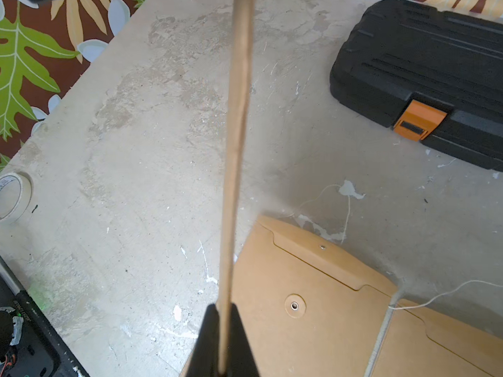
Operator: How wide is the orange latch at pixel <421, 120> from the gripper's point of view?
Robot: 40 millimeters
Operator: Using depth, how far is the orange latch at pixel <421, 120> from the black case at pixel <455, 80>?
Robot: 52 millimeters
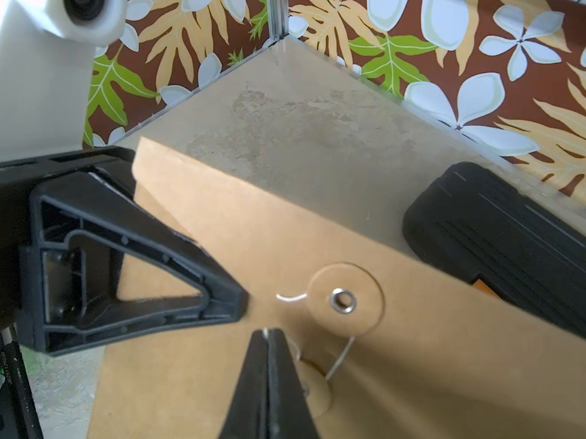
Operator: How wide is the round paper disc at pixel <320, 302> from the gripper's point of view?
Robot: 25 millimeters
